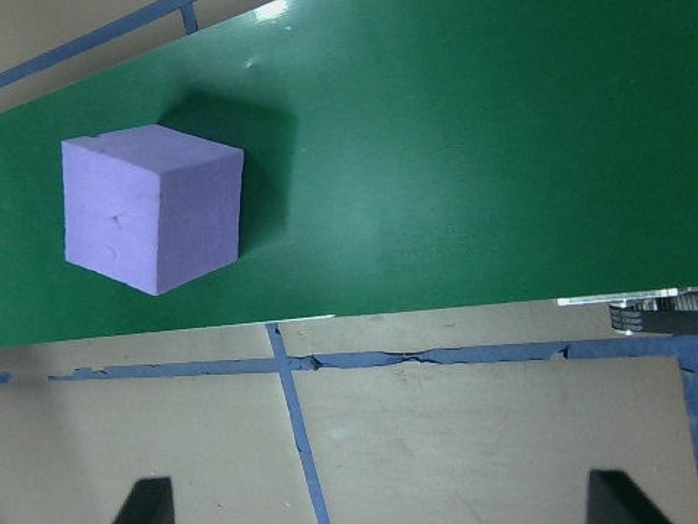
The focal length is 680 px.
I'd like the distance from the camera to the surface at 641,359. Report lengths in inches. 13.4 inches
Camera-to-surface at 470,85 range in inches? 10.5 inches
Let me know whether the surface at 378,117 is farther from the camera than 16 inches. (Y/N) N
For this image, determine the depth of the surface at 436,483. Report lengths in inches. 16.5 inches
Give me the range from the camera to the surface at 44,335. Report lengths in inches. 17.4 inches
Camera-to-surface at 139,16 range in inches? 16.7 inches
